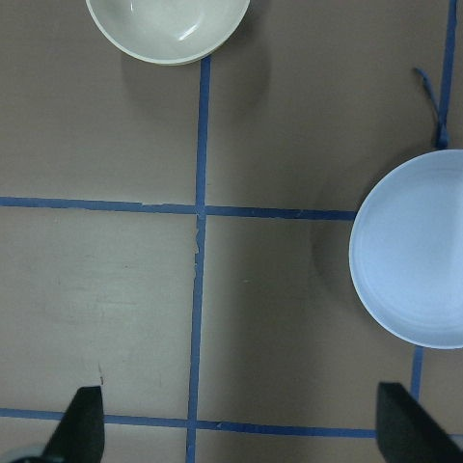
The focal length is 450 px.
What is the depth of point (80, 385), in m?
0.500
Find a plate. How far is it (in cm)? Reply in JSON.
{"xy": [436, 251], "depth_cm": 46.8}
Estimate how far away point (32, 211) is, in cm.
48.3
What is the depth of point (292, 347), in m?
0.486
